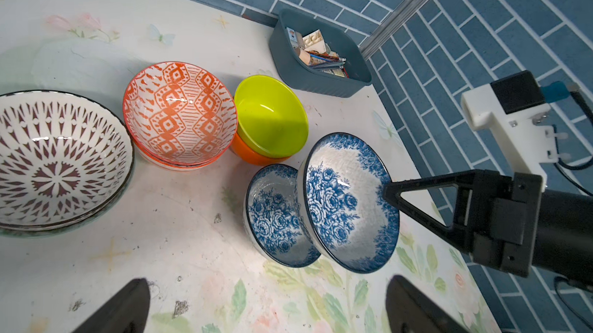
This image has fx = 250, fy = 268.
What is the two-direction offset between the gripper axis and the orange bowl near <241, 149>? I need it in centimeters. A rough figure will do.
3 centimeters left and 7 centimeters down

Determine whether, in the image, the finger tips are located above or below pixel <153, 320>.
above

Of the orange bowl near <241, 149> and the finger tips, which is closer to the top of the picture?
the orange bowl near <241, 149>

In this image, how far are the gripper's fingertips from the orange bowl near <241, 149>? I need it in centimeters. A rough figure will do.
~23 centimeters

